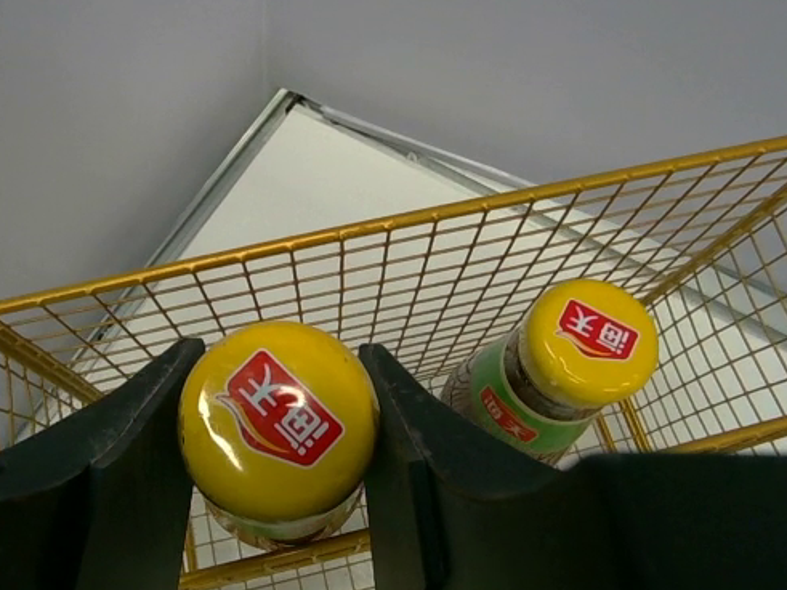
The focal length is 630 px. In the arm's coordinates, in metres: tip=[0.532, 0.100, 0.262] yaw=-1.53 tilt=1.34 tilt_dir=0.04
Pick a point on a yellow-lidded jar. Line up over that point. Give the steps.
Yellow-lidded jar: at (276, 427)
Going straight down, the gripper lands at: (298, 492)
Gap right in the picture ≈ 0.002 m
Gap up in the picture ≈ -0.028 m, after correcting for the viewing angle (in raw pixels, the point is above the landing spot)
Picture right, in the arm's axes = (cos(yaw), sin(yaw)) = (cos(-1.53), sin(-1.53)) = (0.041, -0.999)
Picture up, in the arm's axes = (-sin(yaw), cos(yaw)) = (0.999, 0.041)
Move = gap right · picture right + gap up · picture up = 0.002 · (0.041, -0.999) + (-0.028) · (0.999, 0.041) = (-0.028, -0.003) m
Goal = tip + move = (0.532, 0.100) + (-0.028, -0.003) = (0.504, 0.097) m
Length of the move = √((-0.028)² + (-0.003)²) = 0.028 m
Already lined up (within 0.02 m)? 0.028 ≥ 0.02, so no
